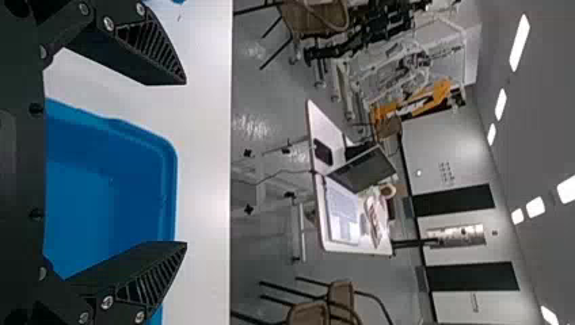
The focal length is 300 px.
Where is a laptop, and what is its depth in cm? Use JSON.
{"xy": [368, 168], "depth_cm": 120.6}
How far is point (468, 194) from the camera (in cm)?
852.4
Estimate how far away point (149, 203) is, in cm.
31.9
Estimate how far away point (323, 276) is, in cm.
262.4
